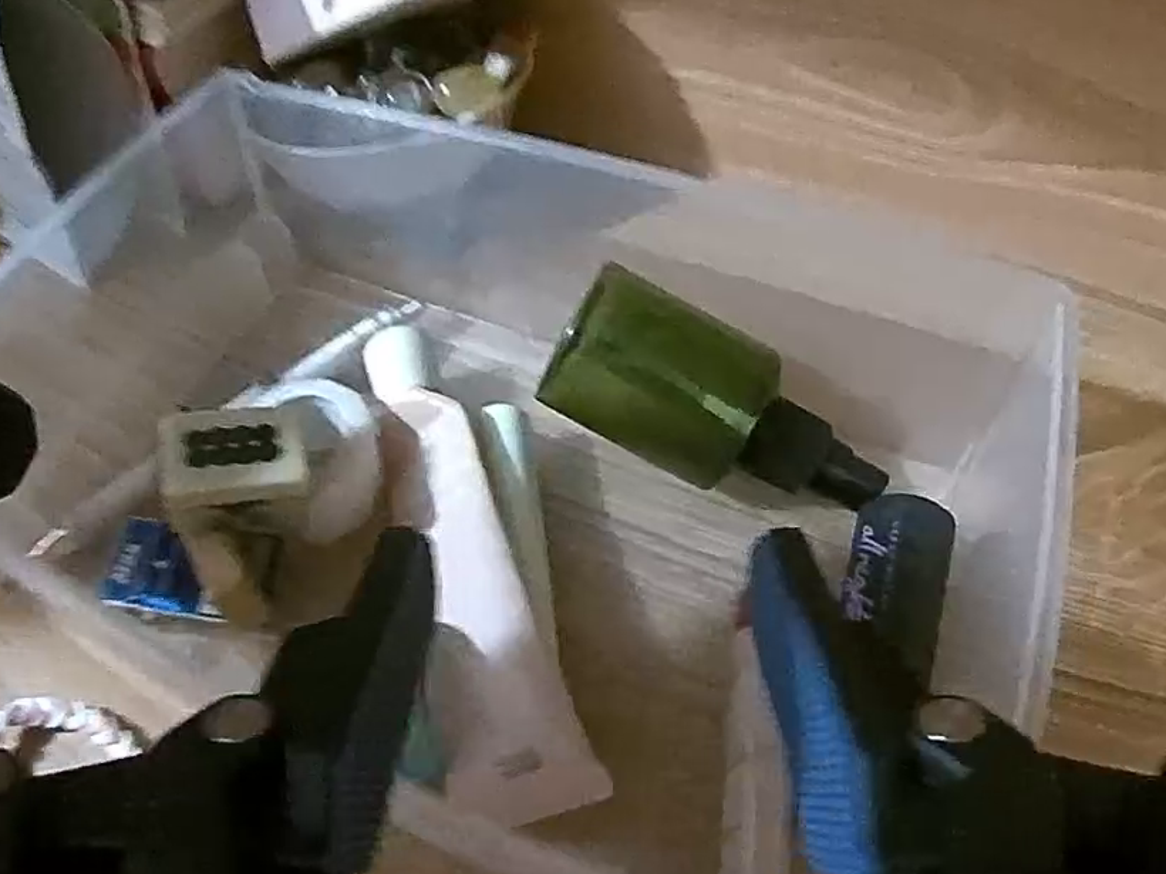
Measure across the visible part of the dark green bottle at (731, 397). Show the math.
Real size: about 4.0 cm
Endpoints: (686, 480), (761, 343)
Size in pixels = sqrt((761 - 686)^2 + (480 - 343)^2) = 156 px
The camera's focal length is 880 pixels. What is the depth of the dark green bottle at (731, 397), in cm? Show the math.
Distance from the camera = focal length * real size / size in pixels = 880 * 4.0 / 156 = 22.6 cm
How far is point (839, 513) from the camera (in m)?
0.232
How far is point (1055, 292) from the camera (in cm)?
18.7
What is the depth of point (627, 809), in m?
0.179
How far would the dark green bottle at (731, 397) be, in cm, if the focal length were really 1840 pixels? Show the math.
Distance from the camera = focal length * real size / size in pixels = 1840 * 4.0 / 156 = 47.2 cm
